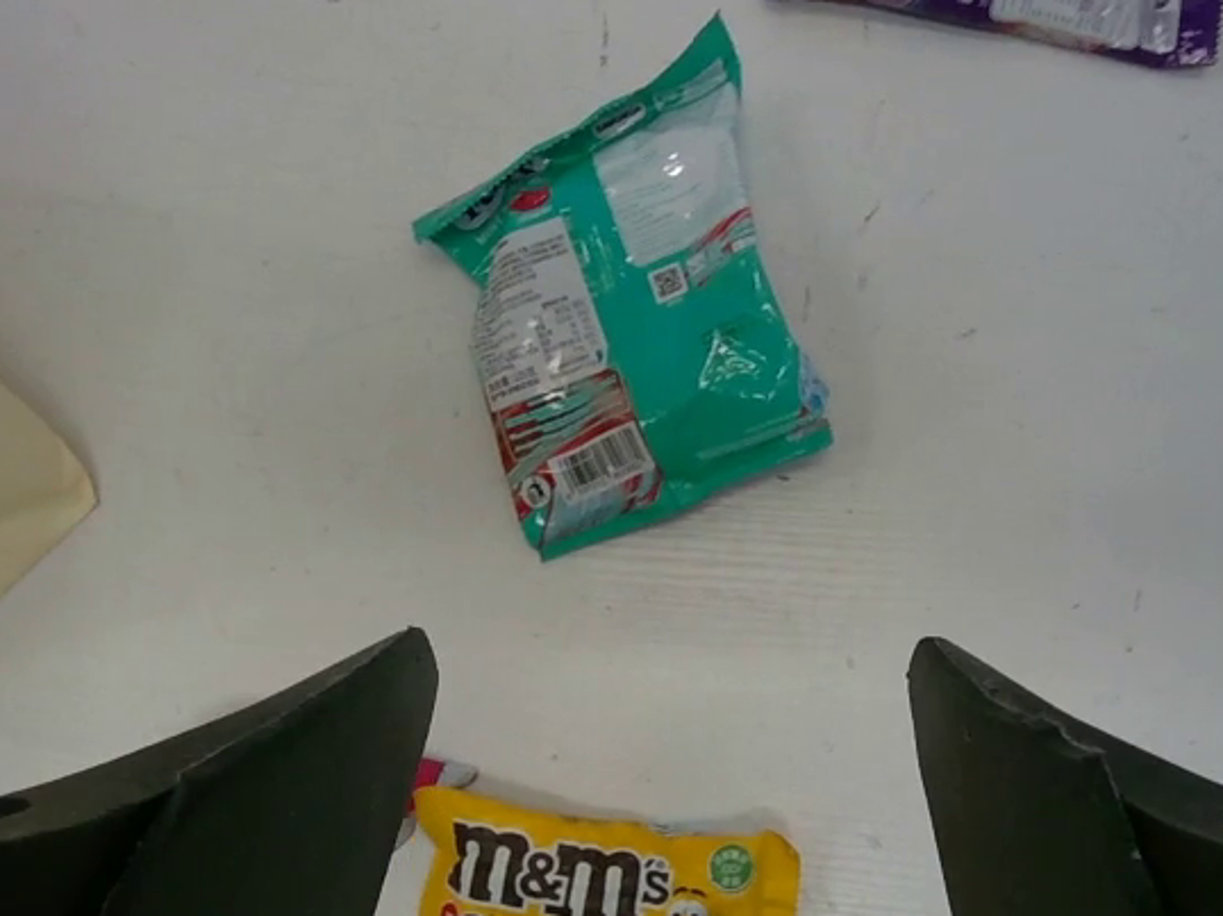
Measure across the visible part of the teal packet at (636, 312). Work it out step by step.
Physical size ≈ 14.5 cm
Edges: (570, 130), (704, 498)
Apparent size = √((704 − 570)² + (498 − 130)²) = 392 px
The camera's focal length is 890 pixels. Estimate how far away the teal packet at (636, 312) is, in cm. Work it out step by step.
Distance from the camera = focal length × physical size / apparent size = 890 × 14.5 / 392 = 32.9 cm
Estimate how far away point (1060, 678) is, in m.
0.33
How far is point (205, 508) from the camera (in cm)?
33.7
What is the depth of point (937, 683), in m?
0.14
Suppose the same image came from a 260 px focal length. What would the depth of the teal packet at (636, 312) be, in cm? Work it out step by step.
Distance from the camera = focal length × physical size / apparent size = 260 × 14.5 / 392 = 9.6 cm
